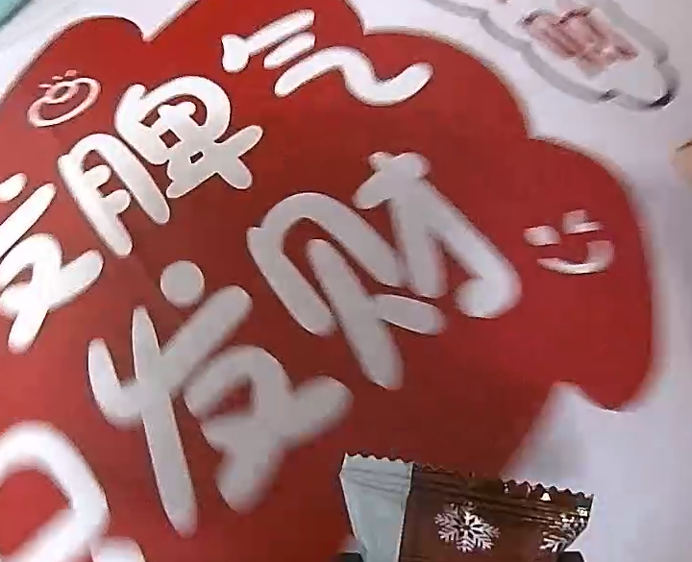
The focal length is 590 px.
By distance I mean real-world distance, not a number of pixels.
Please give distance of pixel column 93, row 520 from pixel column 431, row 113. 16.2 centimeters
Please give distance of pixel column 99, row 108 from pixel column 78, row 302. 8.0 centimeters
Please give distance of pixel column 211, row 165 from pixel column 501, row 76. 10.6 centimeters
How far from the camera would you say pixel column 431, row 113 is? 19.5 centimeters
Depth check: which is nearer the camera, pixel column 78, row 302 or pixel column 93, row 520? pixel column 93, row 520
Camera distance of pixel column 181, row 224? 17.8 centimeters
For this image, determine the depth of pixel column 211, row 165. 18.7 centimeters
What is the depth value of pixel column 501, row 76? 20.4 centimeters
